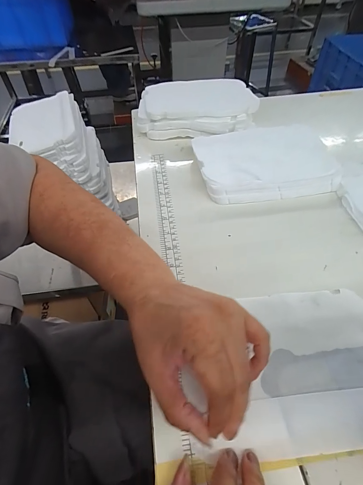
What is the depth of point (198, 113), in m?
0.471
